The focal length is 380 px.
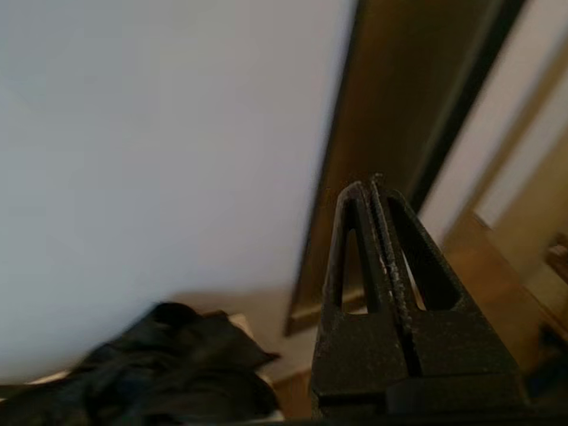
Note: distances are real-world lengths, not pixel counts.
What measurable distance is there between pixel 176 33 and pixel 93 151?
0.503 ft

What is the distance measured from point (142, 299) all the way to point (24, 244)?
19.7cm

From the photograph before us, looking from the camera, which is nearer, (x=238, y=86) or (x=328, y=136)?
(x=238, y=86)

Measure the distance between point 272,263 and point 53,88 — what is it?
0.43 metres

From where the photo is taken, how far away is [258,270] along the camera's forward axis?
68.2 cm

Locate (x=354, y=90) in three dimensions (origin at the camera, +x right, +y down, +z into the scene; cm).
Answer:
(9.1, -15.9, 48.8)

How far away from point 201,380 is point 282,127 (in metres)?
0.43

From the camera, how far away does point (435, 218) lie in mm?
814

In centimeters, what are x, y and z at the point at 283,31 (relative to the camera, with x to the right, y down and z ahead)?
(0.0, -19.2, 40.2)

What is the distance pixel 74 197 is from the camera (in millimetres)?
450

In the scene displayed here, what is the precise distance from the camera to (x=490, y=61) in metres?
0.55

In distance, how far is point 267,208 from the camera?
583 mm

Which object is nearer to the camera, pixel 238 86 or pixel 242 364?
pixel 238 86

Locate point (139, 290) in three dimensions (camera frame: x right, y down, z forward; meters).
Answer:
(-0.219, 0.118, 0.597)

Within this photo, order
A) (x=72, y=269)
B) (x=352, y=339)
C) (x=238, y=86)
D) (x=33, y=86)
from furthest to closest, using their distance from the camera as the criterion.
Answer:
(x=72, y=269) > (x=238, y=86) > (x=33, y=86) > (x=352, y=339)

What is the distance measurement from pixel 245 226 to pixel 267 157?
126 millimetres

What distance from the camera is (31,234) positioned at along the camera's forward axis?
0.46 meters

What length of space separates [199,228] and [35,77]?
26.7cm

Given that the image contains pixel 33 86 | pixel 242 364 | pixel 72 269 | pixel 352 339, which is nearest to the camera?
pixel 352 339

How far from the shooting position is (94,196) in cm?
45.8

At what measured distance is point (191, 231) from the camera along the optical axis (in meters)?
0.55

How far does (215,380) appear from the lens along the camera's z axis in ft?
2.08

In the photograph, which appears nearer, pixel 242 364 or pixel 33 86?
pixel 33 86
